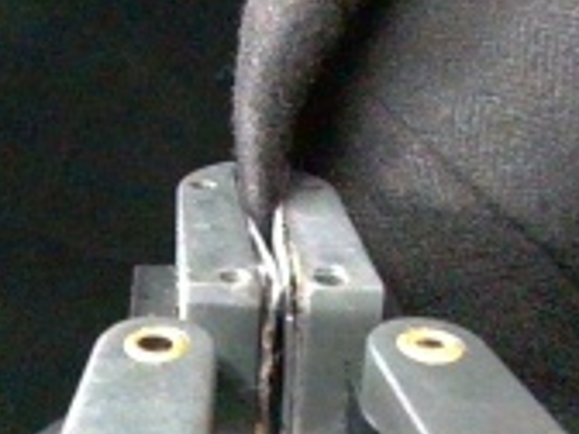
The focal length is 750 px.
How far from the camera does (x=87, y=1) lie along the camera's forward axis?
111.3cm

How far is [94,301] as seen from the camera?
1.25 metres

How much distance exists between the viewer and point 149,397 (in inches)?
2.64

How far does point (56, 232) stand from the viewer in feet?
3.89

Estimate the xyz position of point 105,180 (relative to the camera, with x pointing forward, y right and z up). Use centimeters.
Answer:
(120.3, -30.5, 5.9)

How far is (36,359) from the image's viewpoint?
122.9cm

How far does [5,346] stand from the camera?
1194 mm

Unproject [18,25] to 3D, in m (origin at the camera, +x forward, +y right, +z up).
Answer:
(1.070, -0.407, 0.288)

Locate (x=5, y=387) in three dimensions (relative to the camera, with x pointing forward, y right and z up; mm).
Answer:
(1214, -478, -287)

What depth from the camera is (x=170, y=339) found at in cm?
7.6

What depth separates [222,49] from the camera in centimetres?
124.5

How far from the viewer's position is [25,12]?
1070 millimetres
